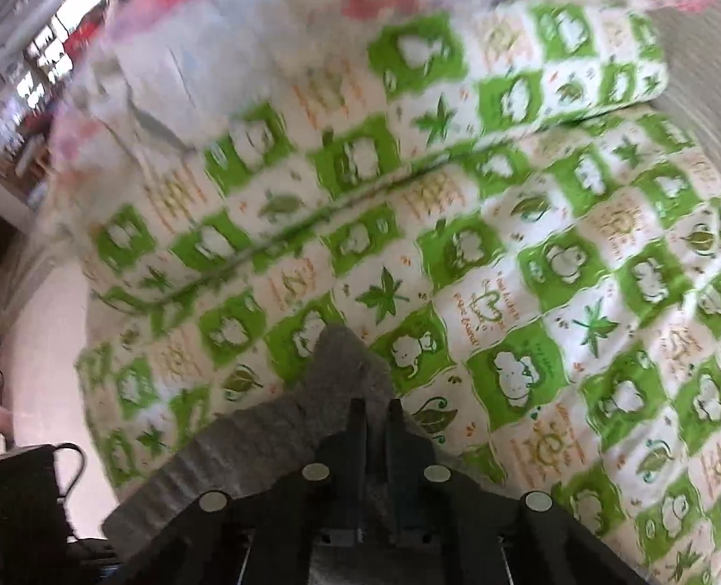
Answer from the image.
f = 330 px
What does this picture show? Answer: It shows a black gripper at a bunched piece of grey cloth on top of green and white cartoon-print fabric.
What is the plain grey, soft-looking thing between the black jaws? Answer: A piece of grey fabric
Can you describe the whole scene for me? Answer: A black gripper is holding or pressing against a piece of grey fabric, which is bunched up into a peak. Beneath it is white and green bedding printed with cartoon animals and leaves, with some pink-patterned fabric along the top. A cluttered, blurry background shows at the upper left.
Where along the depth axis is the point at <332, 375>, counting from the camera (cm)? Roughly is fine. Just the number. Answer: 13
